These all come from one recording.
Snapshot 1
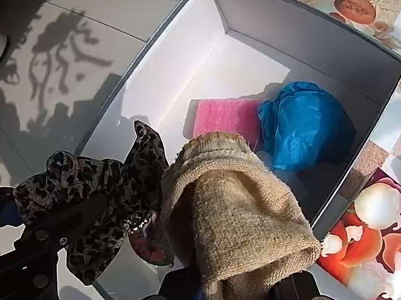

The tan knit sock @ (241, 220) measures 5 cm across.
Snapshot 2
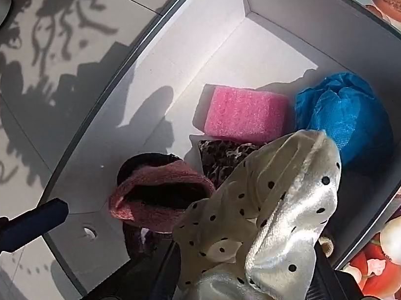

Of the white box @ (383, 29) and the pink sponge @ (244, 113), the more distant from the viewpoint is the pink sponge.
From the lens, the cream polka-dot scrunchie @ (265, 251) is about 9 cm away.
